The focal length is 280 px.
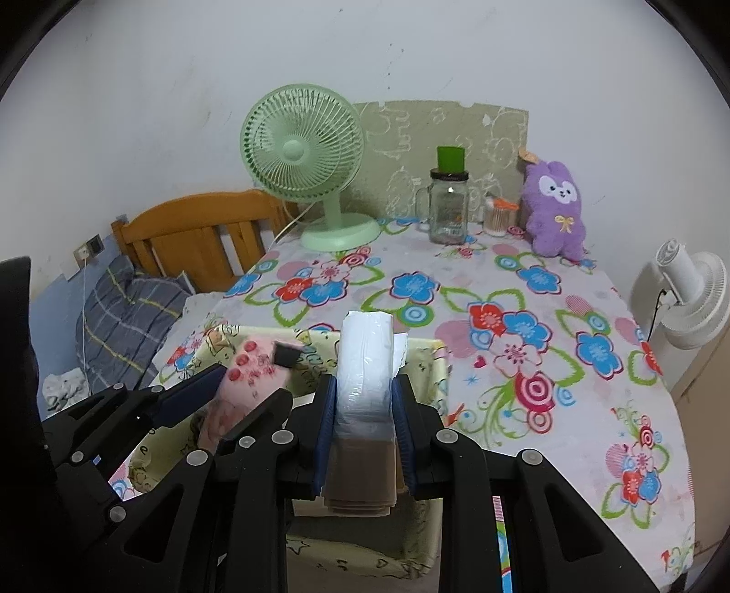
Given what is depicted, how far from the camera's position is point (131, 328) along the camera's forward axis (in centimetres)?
69.3

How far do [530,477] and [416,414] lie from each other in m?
0.045

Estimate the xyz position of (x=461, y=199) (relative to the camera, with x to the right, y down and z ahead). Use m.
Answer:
(0.179, -0.205, 0.457)

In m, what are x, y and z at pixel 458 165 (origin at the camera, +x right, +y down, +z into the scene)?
(0.169, -0.262, 0.429)

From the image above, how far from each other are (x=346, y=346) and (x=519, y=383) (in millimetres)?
228

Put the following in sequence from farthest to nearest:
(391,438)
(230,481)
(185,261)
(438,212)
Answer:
(185,261), (438,212), (391,438), (230,481)

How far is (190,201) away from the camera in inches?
27.71

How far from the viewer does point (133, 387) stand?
0.601 metres

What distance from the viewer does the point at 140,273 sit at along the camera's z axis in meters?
0.930

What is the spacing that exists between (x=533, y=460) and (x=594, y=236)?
74.8 cm

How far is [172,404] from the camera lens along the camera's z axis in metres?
0.114

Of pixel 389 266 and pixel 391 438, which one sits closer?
pixel 391 438

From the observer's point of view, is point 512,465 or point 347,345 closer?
point 512,465

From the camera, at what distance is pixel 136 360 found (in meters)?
0.644

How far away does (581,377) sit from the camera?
0.813 ft

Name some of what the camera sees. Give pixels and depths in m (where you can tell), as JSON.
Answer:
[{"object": "floral tablecloth", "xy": [502, 319], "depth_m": 0.341}, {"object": "white fan", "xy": [689, 297]}, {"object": "basket", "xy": [434, 388], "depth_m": 0.167}, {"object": "purple plush rabbit", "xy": [555, 212], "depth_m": 0.423}, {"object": "white plastic-wrapped tissue pack", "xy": [365, 365], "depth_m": 0.123}, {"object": "green fan", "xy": [306, 164], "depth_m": 0.397}]

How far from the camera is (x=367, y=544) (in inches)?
6.21

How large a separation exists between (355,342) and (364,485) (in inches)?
2.52
